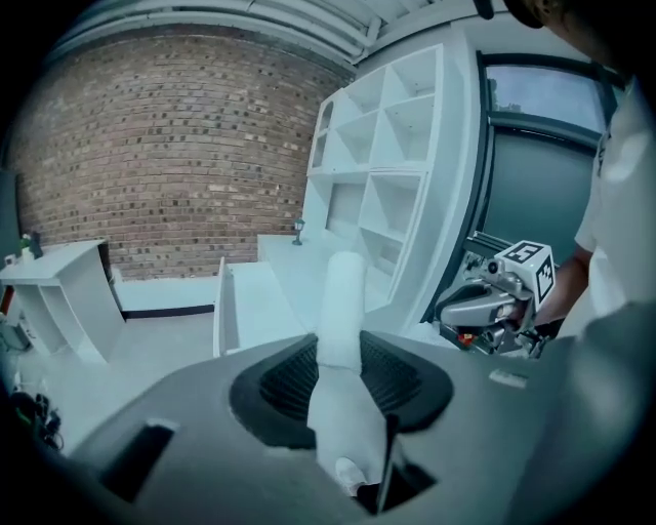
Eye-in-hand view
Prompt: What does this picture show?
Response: It shows a fisheye view of a room with a brick wall and mostly empty white shelves, with a person on the right holding a mechanical device.

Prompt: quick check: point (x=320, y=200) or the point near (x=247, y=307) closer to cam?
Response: point near (x=247, y=307)

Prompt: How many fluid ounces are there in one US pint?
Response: There are 16 US fluid ounces in one US pint.

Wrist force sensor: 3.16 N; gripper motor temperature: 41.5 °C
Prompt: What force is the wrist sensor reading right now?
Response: The wrist force sensor reads 3.16 N.

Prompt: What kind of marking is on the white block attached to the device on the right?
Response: It has bold, blocky black-and-white square markers on its faces.

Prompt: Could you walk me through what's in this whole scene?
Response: This is a wide, round fisheye view of a room with a brick wall, tall white built-in shelves and a dark-framed window. A white, rounded object sits in front of the camera near the bottom, and a white desk-like unit stands on the left. On the right, a person in a light-coloured top is holding a mechanical device with a black-and-white marker on it.

